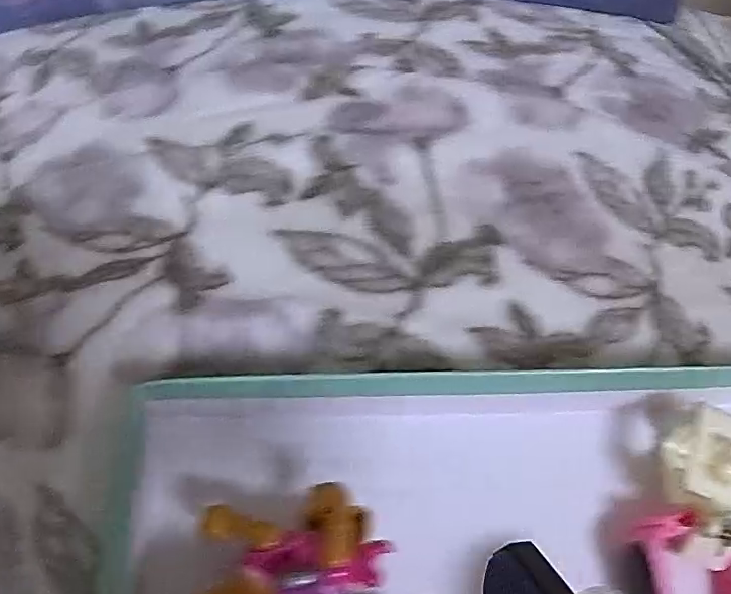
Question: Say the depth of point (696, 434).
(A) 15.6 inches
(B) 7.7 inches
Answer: B

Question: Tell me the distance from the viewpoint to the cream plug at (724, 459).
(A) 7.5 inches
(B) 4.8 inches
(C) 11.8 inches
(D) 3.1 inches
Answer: A

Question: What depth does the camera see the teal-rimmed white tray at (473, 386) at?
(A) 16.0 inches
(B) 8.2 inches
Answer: B

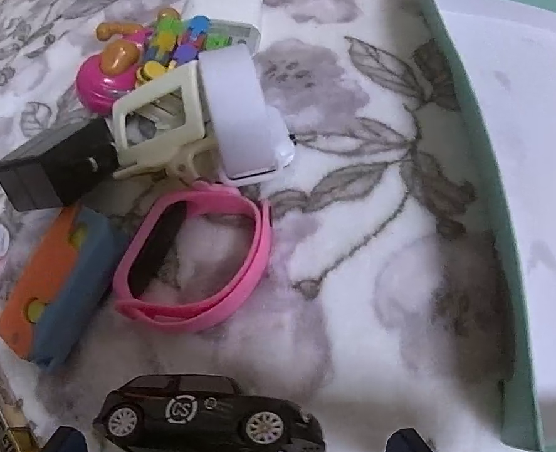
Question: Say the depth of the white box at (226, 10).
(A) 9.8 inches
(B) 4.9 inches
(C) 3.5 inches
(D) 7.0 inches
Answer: D

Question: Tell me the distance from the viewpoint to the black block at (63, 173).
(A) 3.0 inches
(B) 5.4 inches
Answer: B

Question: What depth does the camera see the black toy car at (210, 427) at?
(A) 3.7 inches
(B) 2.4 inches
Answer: A

